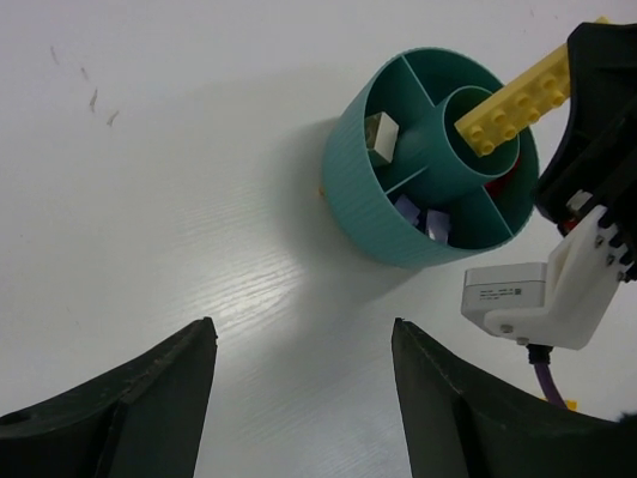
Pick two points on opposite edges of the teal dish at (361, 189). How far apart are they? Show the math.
Actual span ≈ 15.0 cm
Opposite edges: (373, 76), (479, 252)
Span in pixels = √((479 − 373)² + (252 − 76)²) = 205 px
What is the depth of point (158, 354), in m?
0.11
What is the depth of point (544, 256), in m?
0.46
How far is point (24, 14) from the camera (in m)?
0.32
